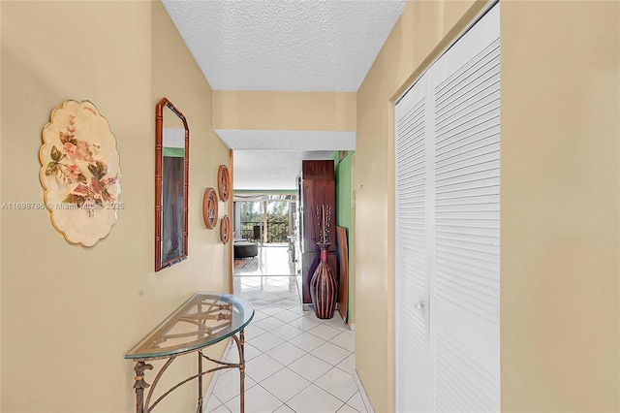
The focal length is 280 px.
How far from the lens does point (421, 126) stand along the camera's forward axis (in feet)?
4.31

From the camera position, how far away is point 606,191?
0.52 meters

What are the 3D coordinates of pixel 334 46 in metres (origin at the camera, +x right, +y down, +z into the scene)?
(0.15, -0.97, 1.67)

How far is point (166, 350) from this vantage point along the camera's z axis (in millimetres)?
1086

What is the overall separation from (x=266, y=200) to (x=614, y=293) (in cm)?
945

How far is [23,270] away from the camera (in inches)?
25.9

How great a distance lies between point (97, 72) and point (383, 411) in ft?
7.25

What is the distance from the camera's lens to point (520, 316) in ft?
2.32

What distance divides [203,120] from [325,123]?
3.13 feet

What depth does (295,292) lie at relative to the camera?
5.01 meters

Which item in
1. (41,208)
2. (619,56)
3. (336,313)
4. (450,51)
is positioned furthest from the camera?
(336,313)

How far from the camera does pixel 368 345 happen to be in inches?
80.4

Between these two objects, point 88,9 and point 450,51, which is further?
point 450,51

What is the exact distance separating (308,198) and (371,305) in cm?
242

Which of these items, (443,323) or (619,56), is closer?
(619,56)

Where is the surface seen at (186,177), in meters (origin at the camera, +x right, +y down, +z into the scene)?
(-0.74, -0.17, 1.66)

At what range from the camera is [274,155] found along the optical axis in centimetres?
455

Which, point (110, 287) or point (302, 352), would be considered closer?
point (110, 287)

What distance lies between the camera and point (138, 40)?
3.81 feet

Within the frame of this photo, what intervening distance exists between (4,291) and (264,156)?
13.7ft

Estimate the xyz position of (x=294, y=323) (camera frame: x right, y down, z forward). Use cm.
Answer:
(-21, 151, 360)

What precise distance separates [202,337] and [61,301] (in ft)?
1.88

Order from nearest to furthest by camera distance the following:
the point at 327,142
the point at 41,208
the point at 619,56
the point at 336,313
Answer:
the point at 619,56 < the point at 41,208 < the point at 327,142 < the point at 336,313
